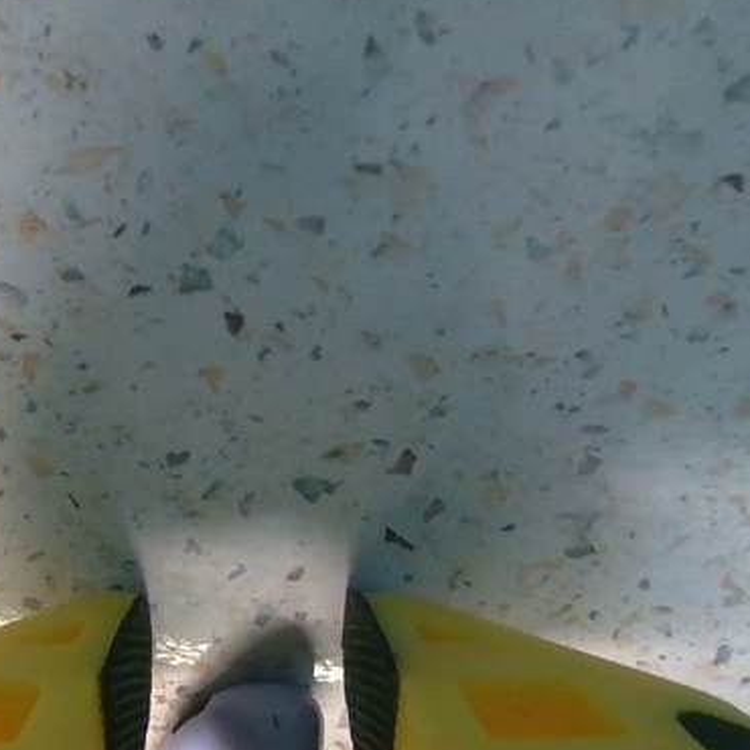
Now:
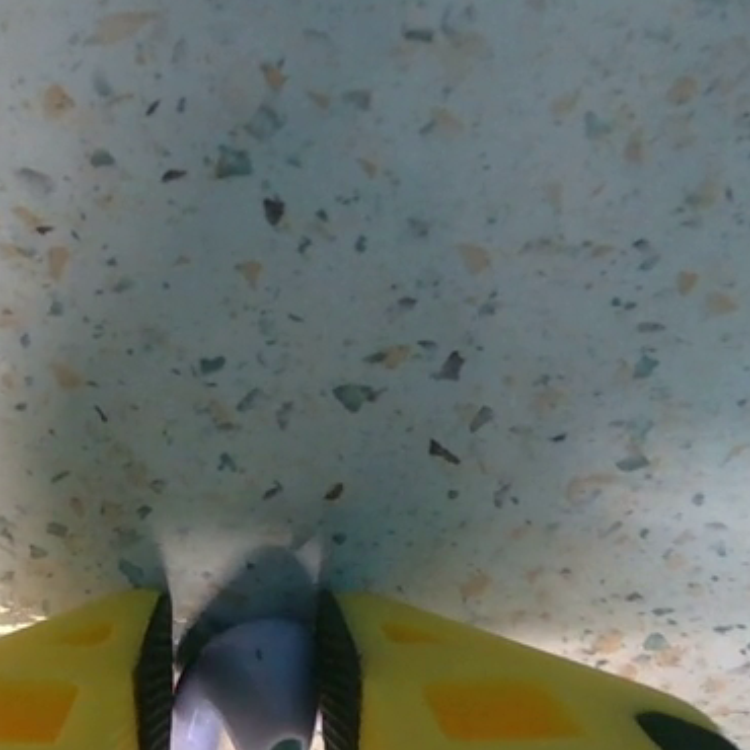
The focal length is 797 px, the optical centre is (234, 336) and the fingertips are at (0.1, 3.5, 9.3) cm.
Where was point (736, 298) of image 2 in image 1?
[675, 404]
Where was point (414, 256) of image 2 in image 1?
[368, 364]
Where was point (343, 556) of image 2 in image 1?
[305, 632]
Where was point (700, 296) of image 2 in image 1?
[640, 402]
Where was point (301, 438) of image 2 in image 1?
[262, 526]
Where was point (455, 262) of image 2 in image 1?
[406, 369]
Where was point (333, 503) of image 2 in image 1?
[294, 584]
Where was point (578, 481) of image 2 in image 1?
[528, 567]
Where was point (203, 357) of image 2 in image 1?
[170, 452]
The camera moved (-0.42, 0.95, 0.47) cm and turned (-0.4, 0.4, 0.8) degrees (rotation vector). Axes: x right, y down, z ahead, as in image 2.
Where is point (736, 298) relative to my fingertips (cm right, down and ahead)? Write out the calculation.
Same point in image 1: (675, 404)
Lens distortion: small
With the camera's turn undone = (675, 404) rotated by (0.4, -0.4, -0.8) degrees = (668, 392)
Shift in y = 392 - 298 = 94 px
Pixels from centre = 392 - 336 = 56 px
Depth = (focal length · move down - pixels from centre · move ahead) / shift = (797 · 0.95 - 56 · 0.47) / 94 = (757.15 - 26.32) / 94 = 730.83 / 94 = 7.8 cm
Right of the camera = (x - centre x) · depth / focal length = (736 - 234) · 7.8 / 797 = 4.9 cm
Down from the camera = (y - centre y) · depth / focal length = (298 - 336) · 7.8 / 797 = -0.4 cm
Offset = (right, down, depth) - fingertips = (4.9, -0.4, 7.8) - (0.1, 3.5, 9.3) = (4.8, -3.9, -1.5) cm
Would the fingertips close on that exact spot? no
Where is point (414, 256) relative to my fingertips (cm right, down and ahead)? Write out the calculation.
Same point in image 1: (368, 364)
Lens distortion: small
With the camera's turn undone = (368, 364) rotated by (0.4, -0.4, -0.8) degrees = (363, 357)
Shift in y = 357 - 256 = 101 px
Pixels from centre = 357 - 336 = 21 px
Depth = (focal length · move down - pixels from centre · move ahead) / shift = (797 · 0.95 - 21 · 0.47) / 101 = (757.15 - 9.87) / 101 = 747.28 / 101 = 7.4 cm
Right of the camera = (x - centre x) · depth / focal length = (414 - 234) · 7.4 / 797 = 1.7 cm
Down from the camera = (y - centre y) · depth / focal length = (256 - 336) · 7.4 / 797 = -0.7 cm
Offset = (right, down, depth) - fingertips = (1.7, -0.7, 7.4) - (0.1, 3.5, 9.3) = (1.6, -4.2, -1.9) cm
Would the fingertips close on that exact spot? no
